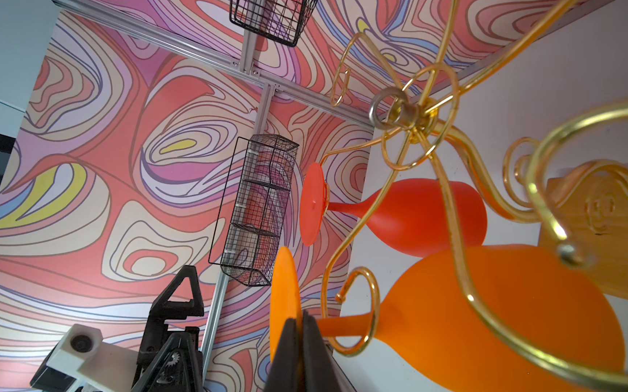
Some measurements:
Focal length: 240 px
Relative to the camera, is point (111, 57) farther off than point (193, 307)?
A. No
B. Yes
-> B
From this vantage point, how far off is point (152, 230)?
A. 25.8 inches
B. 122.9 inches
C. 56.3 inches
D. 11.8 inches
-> A
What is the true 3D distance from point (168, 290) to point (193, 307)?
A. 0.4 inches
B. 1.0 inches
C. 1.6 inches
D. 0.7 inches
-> C
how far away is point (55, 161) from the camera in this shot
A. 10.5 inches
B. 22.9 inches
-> B
